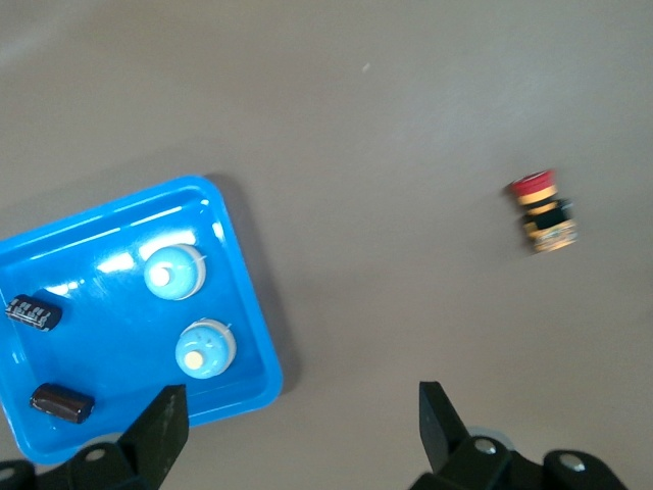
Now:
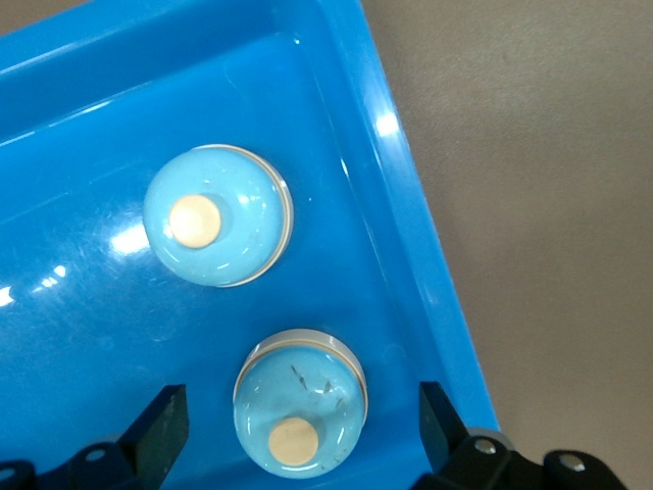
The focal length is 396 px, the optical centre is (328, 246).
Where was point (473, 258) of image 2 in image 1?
[281, 292]
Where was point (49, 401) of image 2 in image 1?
[102, 344]
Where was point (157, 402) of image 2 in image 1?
on the gripper
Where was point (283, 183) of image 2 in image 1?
[200, 257]
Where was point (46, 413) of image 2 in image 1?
[101, 349]
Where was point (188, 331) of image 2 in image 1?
[161, 317]
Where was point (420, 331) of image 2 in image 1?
[250, 321]
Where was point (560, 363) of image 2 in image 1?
[321, 341]
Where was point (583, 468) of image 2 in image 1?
on the gripper
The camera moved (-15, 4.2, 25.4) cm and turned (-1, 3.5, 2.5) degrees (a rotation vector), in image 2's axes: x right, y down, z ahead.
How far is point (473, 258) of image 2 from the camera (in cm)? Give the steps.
Match in image 1: (281, 292)
Lens distortion: small
With the camera's turn undone = (281, 292) rotated by (1, -3.5, -2.5) degrees = (258, 288)
Disparity in x = 258 - 473 = -215 px
Pixels from centre = 258 - 328 = -70 px
Depth = (focal length * move right - pixels from centre * move ahead) / disparity = (396 * (-15) - (-70) * 25.4) / (-215) = (-5940 - (-1778)) / (-215) = -4162 / (-215) = 19.4 cm
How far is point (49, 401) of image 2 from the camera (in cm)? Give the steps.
Match in image 1: (102, 344)
Lens distortion: small
With the camera's turn undone = (102, 344) rotated by (1, -3.5, -2.5) degrees = (74, 351)
Disparity in y = 351 - 401 = -50 px
Pixels from centre = 351 - 246 = 105 px
Depth = (focal length * move down - pixels from centre * move ahead) / disparity = (396 * 4.2 - 105 * 25.4) / (-50) = (1663.2 - 2667) / (-50) = -1003.8 / (-50) = 20.1 cm
